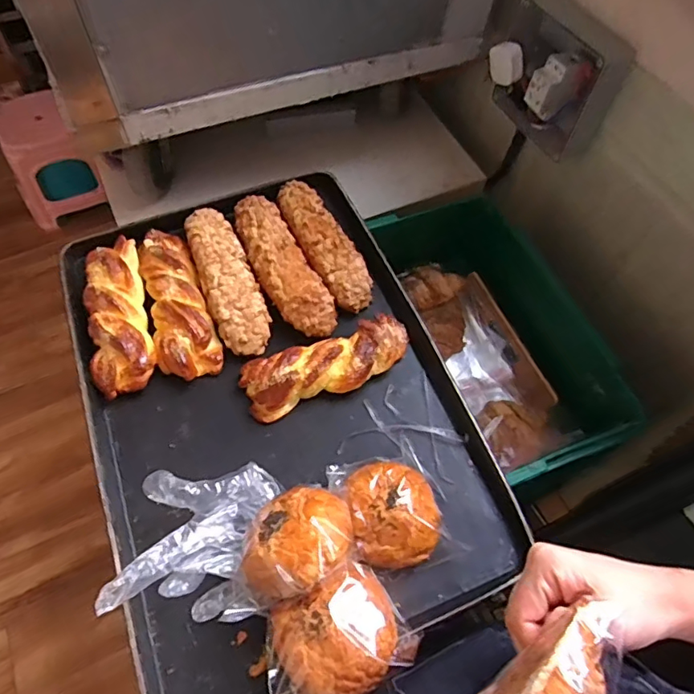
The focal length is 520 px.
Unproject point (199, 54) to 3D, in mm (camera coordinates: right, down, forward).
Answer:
(-177, -351, 627)

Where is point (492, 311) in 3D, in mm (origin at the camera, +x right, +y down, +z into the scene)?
(233, -57, 834)

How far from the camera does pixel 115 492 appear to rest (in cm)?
56.0

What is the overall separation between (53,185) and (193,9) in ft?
3.86

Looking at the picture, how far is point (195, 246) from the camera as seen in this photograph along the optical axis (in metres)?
0.68

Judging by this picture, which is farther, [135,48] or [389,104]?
[389,104]

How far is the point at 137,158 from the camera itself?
742 mm

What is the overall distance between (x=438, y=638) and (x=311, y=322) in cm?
36.5

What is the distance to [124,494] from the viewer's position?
22.22 inches

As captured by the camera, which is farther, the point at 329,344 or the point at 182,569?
the point at 329,344

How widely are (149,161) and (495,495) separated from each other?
0.65 meters

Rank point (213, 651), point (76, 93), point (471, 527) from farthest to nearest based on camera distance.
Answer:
point (76, 93) > point (471, 527) > point (213, 651)

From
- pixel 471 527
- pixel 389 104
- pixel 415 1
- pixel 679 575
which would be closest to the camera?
pixel 679 575

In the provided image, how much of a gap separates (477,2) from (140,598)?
848 millimetres

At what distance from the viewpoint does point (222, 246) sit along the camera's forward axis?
26.99 inches

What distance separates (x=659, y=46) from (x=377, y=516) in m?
0.63

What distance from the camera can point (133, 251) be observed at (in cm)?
68.8

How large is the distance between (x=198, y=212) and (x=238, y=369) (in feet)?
0.75

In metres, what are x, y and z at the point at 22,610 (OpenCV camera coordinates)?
(-0.697, 0.566, 1.124)

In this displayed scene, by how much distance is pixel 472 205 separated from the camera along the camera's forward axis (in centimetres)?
83.7

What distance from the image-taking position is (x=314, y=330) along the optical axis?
642mm

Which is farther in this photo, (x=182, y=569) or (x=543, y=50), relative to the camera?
(x=543, y=50)

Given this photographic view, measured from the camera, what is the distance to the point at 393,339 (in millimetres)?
626
